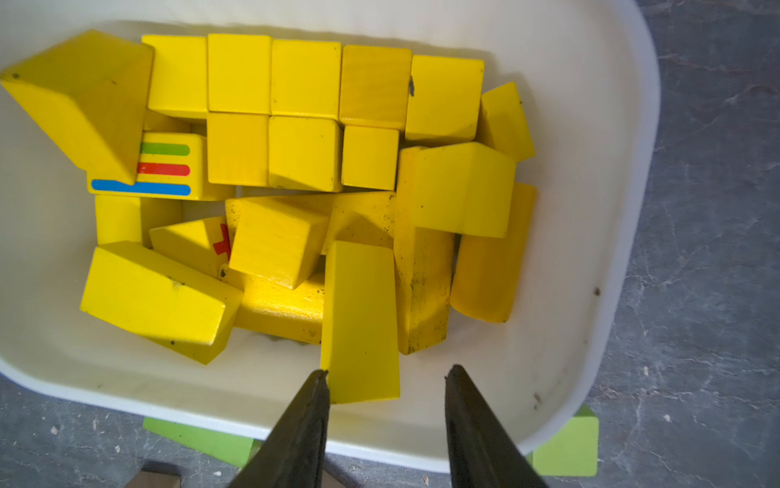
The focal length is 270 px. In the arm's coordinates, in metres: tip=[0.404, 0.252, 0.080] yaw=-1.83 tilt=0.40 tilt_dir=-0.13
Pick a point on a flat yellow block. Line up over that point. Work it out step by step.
Flat yellow block: at (358, 321)
Where the gripper would land: (386, 376)
Gap right in the picture ~ -0.011 m
Gap up in the picture ~ 0.018 m
Picture right, in the arm's axes = (cos(yaw), sin(yaw)) = (cos(-1.83), sin(-1.83)) = (-0.256, -0.967)
Picture up, in the arm's axes = (-sin(yaw), cos(yaw)) = (0.967, -0.256)
Move = gap right * picture right + gap up * picture up = -0.011 * (-0.256, -0.967) + 0.018 * (0.967, -0.256) = (0.020, 0.006) m
Goal = tip + move = (0.404, 0.252) + (0.020, 0.006) = (0.424, 0.258) m
Length of the move = sqrt(0.020**2 + 0.006**2) = 0.021 m
Lined up before the move (within 0.02 m)? 0.021 >= 0.02, so no
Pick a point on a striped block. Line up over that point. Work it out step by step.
Striped block: at (165, 169)
Where the gripper would land: (386, 376)
Gap right in the picture ~ -0.105 m
Gap up in the picture ~ 0.077 m
Picture right, in the arm's axes = (cos(yaw), sin(yaw)) = (cos(-1.83), sin(-1.83)) = (-0.256, -0.967)
Picture up, in the arm's axes = (-sin(yaw), cos(yaw)) = (0.967, -0.256)
Move = gap right * picture right + gap up * picture up = -0.105 * (-0.256, -0.967) + 0.077 * (0.967, -0.256) = (0.101, 0.082) m
Goal = tip + move = (0.404, 0.252) + (0.101, 0.082) = (0.505, 0.334) m
Length of the move = sqrt(0.101**2 + 0.082**2) = 0.130 m
Lined up before the move (within 0.02 m)? 0.130 >= 0.02, so no
